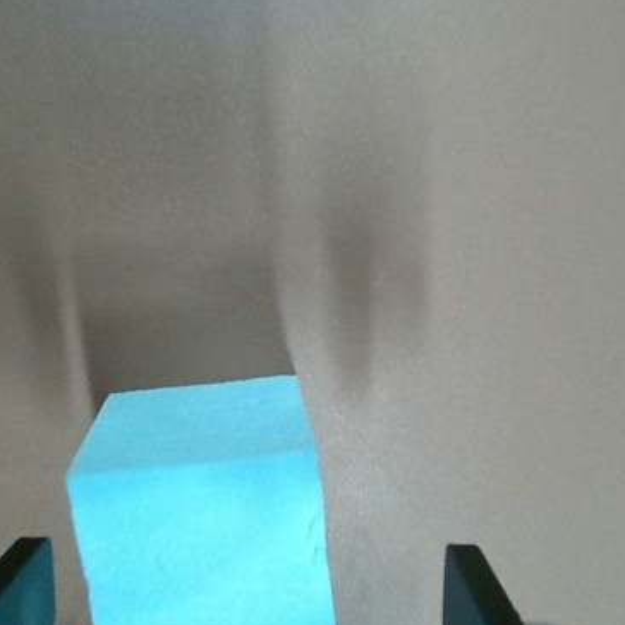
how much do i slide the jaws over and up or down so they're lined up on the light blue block Move 0.4in left and 0.8in up.
